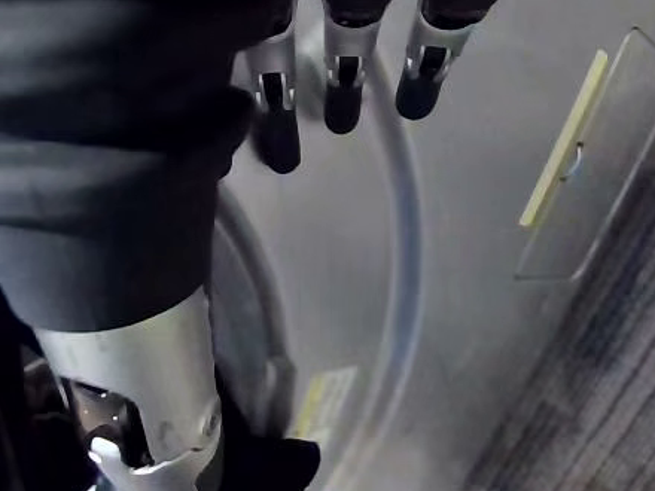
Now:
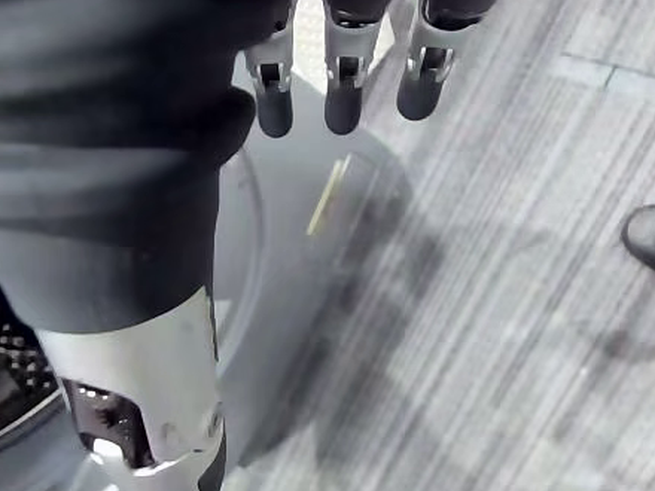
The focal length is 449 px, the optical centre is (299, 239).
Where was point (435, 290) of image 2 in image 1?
out of view
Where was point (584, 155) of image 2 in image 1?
out of view
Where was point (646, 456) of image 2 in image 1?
out of view
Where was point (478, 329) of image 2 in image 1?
out of view
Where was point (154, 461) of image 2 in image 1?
on the gripper
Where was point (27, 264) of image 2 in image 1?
on the gripper
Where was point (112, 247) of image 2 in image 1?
on the gripper
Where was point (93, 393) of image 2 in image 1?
on the gripper
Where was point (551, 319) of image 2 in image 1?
out of view
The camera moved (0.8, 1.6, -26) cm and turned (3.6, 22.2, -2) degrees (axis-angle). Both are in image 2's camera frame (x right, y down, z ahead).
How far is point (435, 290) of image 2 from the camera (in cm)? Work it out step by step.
Same point in image 1: out of view, so can't triangulate
Depth by eye ~ 58.6 cm
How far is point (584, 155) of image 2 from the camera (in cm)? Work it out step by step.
Same point in image 1: out of view, so can't triangulate
Depth by eye ~ 52.3 cm
